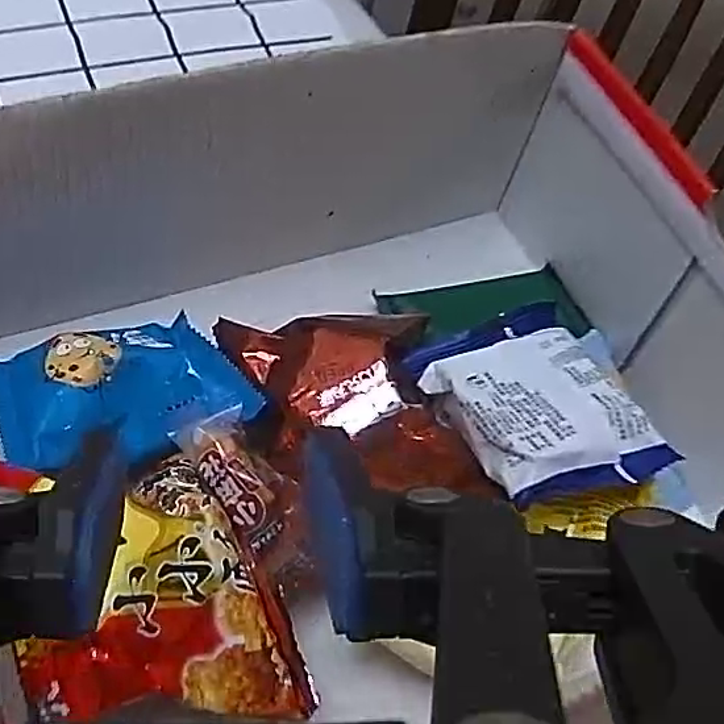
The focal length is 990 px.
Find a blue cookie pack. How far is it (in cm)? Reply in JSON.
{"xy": [155, 379], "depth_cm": 31.7}
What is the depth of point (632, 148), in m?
0.35
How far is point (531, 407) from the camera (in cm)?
30.5
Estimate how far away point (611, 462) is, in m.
0.29
